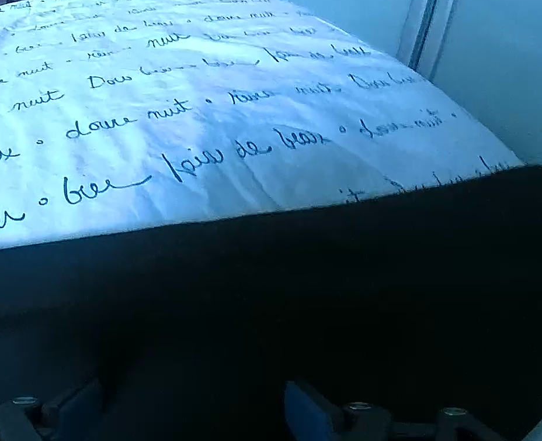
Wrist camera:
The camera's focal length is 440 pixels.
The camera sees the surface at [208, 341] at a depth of 16.9 cm.
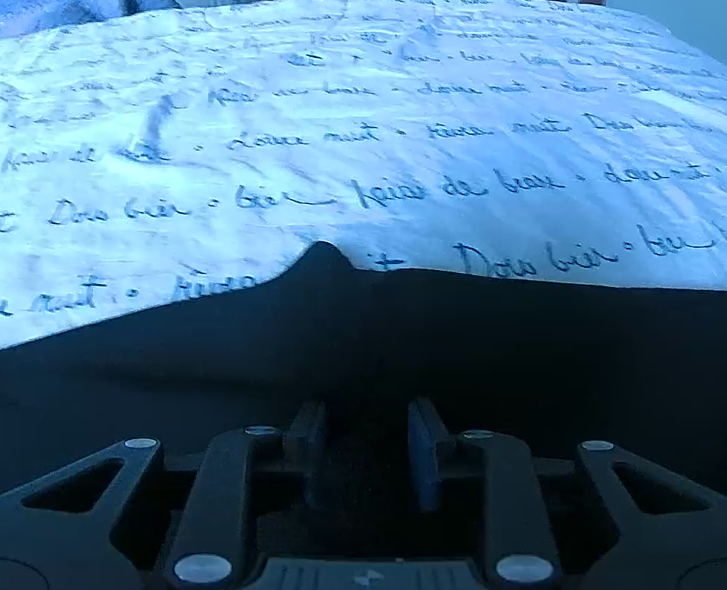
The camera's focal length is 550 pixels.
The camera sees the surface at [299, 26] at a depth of 49.6 cm.
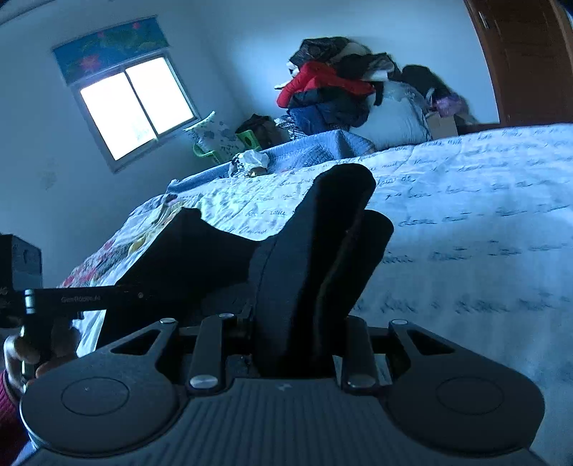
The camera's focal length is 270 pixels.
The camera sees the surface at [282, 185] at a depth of 62.2 cm.
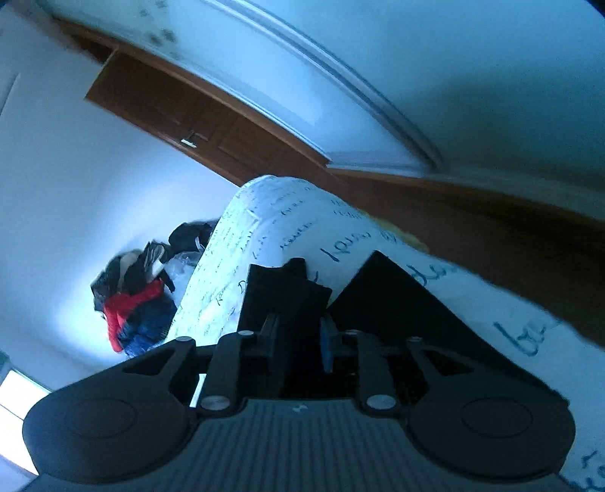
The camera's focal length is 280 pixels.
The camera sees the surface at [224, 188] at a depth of 238.1 cm.
